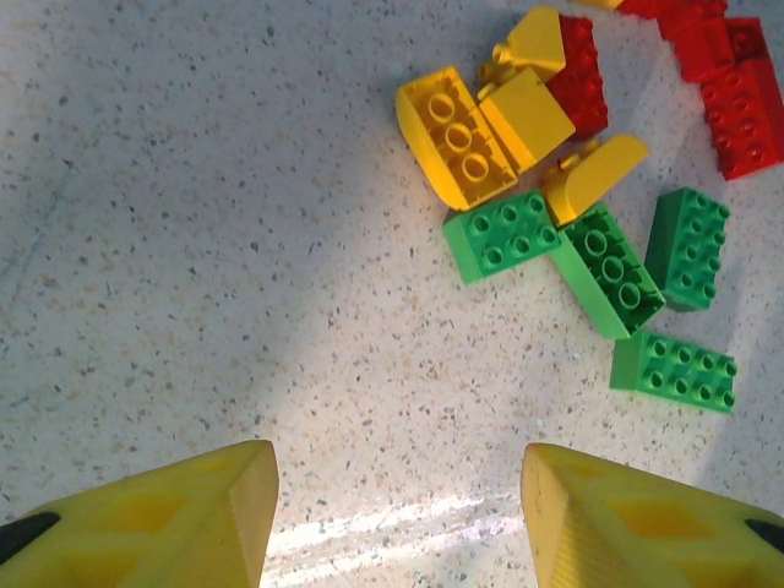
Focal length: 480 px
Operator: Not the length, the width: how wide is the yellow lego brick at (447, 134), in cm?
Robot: Approximately 3.6 cm
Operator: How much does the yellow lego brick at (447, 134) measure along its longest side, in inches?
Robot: Approximately 2.5 in
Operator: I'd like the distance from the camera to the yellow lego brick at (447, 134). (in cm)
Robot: Approximately 22.1 cm
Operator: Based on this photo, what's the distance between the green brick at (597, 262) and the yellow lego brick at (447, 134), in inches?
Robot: Approximately 3.9 in
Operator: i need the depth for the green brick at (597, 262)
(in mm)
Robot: Approximately 241 mm
